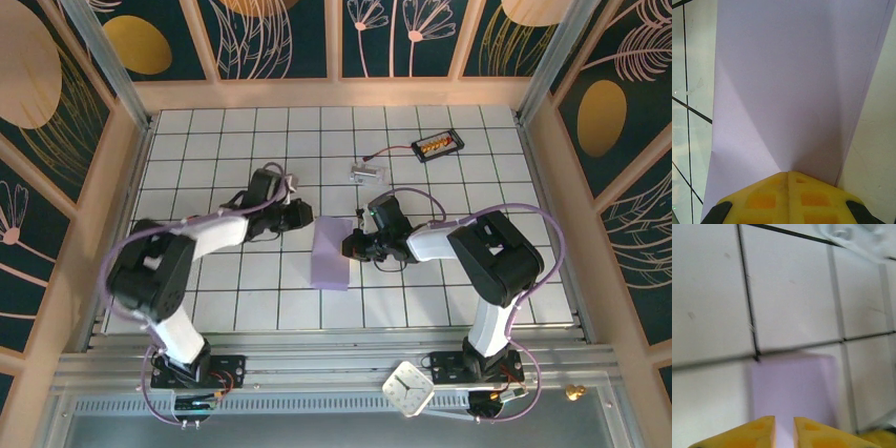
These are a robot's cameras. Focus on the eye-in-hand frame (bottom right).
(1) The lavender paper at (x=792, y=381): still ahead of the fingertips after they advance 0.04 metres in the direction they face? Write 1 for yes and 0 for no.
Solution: 1
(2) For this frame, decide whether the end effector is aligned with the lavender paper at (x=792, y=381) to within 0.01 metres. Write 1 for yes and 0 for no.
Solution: 0
